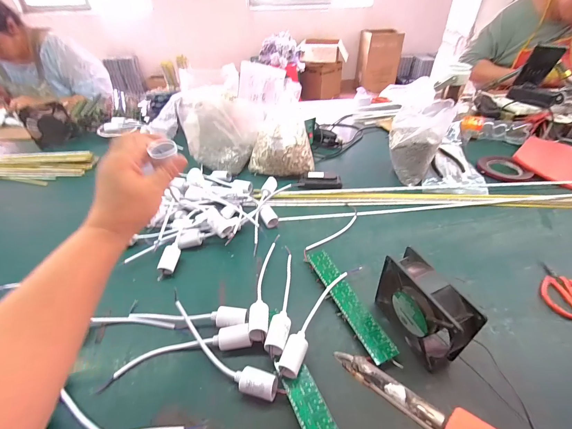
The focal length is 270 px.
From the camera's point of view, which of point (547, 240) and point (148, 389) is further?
point (547, 240)

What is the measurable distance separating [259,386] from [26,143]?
4.120 feet

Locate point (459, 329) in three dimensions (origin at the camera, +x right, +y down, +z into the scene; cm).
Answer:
(18.0, 11.9, 28.3)

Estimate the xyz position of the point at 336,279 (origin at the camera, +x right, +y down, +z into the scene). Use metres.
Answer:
(0.085, 0.107, 0.454)

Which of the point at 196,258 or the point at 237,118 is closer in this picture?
the point at 196,258

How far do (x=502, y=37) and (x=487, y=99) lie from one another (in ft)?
1.891

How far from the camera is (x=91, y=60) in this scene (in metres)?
1.175

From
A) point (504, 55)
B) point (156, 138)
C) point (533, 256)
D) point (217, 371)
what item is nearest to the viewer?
point (156, 138)

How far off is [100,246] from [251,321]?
21.5 centimetres

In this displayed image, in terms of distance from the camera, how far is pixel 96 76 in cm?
118.6

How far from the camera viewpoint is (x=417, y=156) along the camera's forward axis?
64.0 cm

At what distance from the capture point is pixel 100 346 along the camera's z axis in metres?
0.394

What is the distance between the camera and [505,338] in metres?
0.386

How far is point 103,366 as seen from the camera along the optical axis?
1.227ft

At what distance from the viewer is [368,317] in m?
0.405

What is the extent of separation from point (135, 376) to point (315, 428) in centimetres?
24.3

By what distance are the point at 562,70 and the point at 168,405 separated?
1659mm

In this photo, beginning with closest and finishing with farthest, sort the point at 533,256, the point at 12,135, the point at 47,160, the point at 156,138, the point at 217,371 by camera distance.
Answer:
1. the point at 156,138
2. the point at 217,371
3. the point at 533,256
4. the point at 47,160
5. the point at 12,135

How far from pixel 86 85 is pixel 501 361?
61.94 inches

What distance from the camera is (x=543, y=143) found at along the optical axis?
0.749 metres

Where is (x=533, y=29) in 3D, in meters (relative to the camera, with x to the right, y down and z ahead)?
(1.032, -0.772, 1.134)

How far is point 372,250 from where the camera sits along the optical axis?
52.2 cm

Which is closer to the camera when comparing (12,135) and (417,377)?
(417,377)
